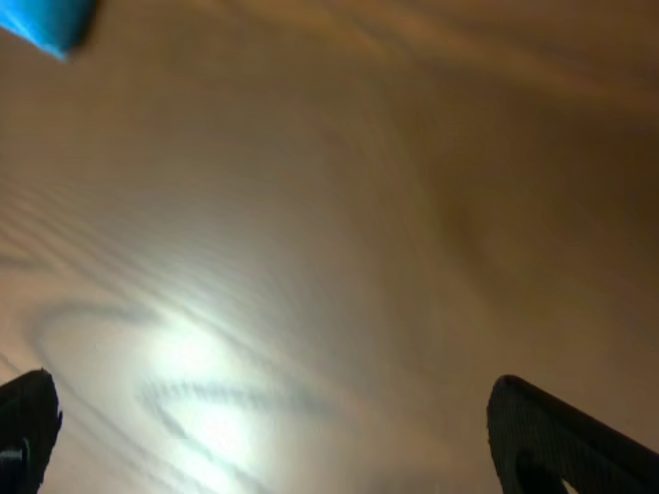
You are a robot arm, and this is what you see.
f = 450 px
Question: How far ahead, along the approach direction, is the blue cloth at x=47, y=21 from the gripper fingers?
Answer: 22.0 cm

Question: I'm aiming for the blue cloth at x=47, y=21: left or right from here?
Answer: Left

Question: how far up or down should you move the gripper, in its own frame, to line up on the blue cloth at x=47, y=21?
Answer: Up by 8.3 cm

